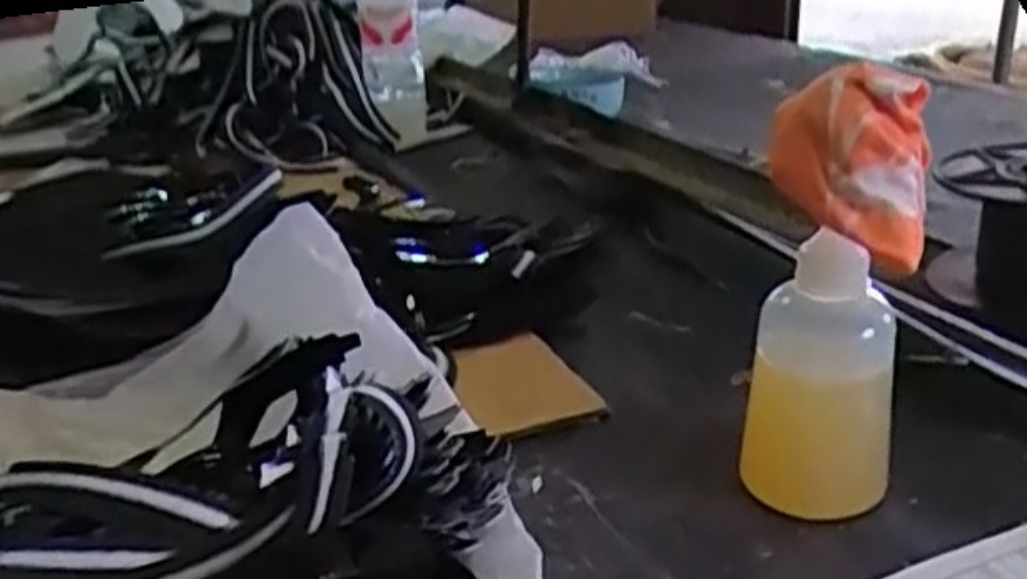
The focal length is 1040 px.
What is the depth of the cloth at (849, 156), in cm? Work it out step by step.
Opposite edges: (885, 67), (885, 271)
Actual size ≈ 7.9 cm
Size in pixels = 271 − 67 = 204 px
Distance from the camera = focal length × actual size / size in pixels = 1040 × 7.9 / 204 = 40.3 cm
